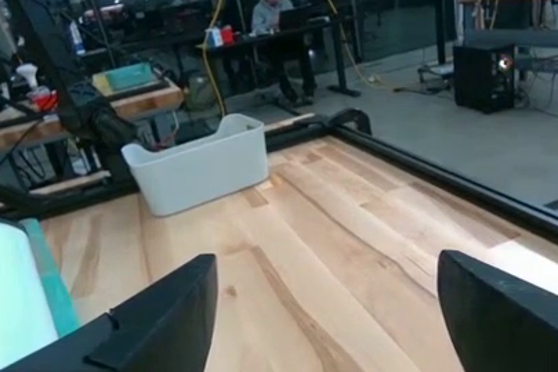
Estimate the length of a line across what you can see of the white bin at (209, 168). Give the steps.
Physical size: about 17.9 cm
Opposite edges: (136, 183), (264, 145)
Size in pixels = sqrt((264 - 136)^2 + (183 - 145)^2) = 134 px
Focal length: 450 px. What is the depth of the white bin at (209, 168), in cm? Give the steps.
Depth = focal length * physical size / size in pixels = 450 * 17.9 / 134 = 60.1 cm
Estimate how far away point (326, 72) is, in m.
5.419
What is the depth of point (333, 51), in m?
5.102
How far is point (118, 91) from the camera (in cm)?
184.0
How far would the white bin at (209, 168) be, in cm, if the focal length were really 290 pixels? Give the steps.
Depth = focal length * physical size / size in pixels = 290 * 17.9 / 134 = 38.7 cm
